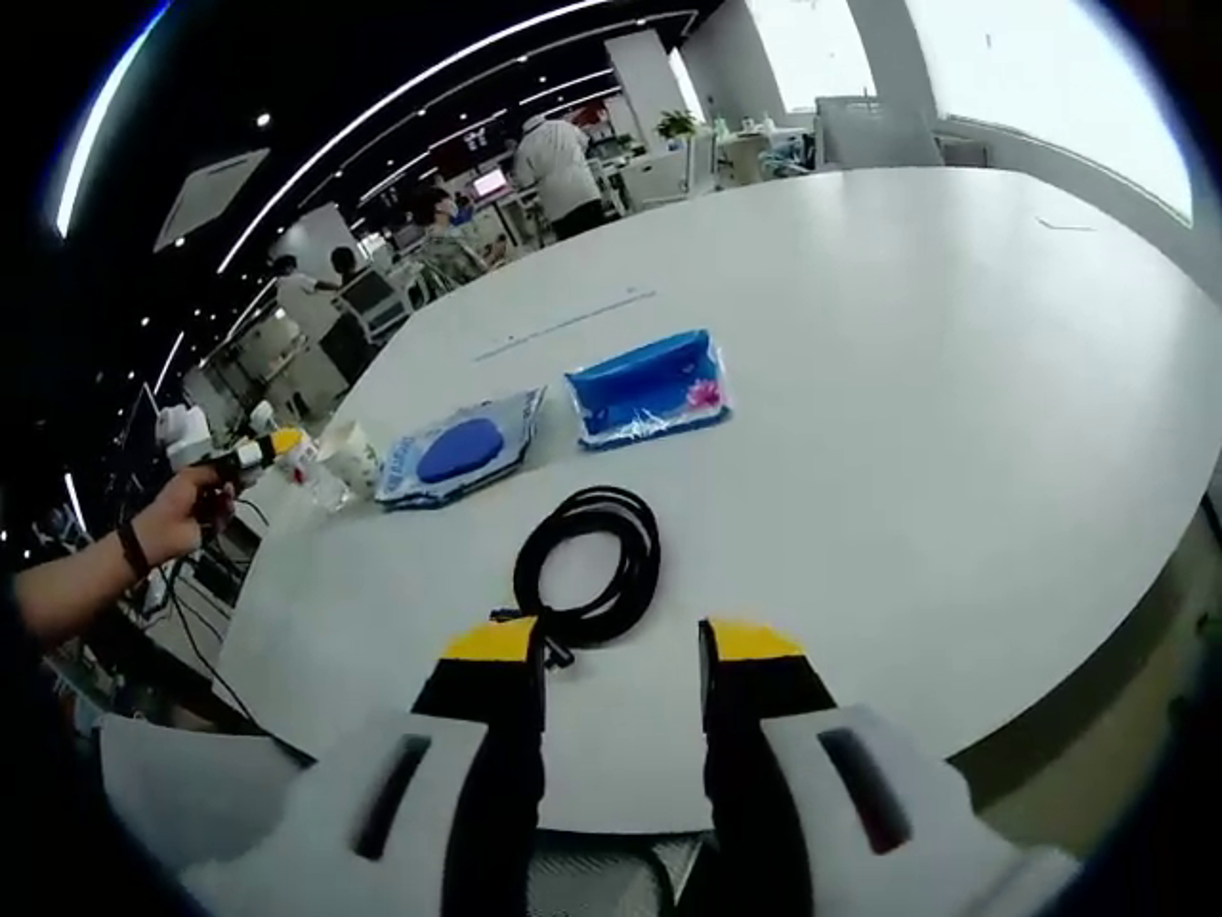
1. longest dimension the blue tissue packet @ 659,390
12.9 cm
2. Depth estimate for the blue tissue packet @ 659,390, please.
34.6 cm
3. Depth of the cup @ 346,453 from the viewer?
38.5 cm
